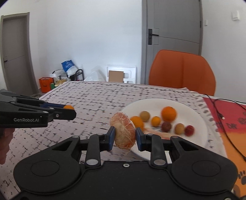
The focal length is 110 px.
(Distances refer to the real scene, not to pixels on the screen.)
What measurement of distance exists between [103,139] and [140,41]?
165.4cm

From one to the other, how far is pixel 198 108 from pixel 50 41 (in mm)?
2576

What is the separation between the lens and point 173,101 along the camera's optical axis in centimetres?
30.3

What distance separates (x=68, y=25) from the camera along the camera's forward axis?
151.3 centimetres

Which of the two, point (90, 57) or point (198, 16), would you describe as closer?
point (198, 16)

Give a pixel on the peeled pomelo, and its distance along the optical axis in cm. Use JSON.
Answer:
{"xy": [123, 132], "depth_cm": 12.9}

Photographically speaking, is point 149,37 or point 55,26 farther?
point 55,26

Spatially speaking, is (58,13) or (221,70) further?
(58,13)

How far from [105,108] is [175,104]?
20.1cm

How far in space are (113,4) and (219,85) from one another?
1.75 m

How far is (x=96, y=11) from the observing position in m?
1.34

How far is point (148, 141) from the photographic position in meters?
0.10

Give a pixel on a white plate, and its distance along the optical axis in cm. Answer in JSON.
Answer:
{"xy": [198, 123], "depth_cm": 23.0}

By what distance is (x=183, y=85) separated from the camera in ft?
2.34

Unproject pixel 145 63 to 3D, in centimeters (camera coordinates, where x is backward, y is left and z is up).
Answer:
(-159.8, -28.2, 55.6)

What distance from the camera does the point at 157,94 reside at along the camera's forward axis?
1.354 ft

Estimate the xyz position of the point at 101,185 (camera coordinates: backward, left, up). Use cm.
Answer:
(-4.0, 1.1, -3.7)

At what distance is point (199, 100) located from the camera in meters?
0.36

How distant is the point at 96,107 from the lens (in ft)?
1.11
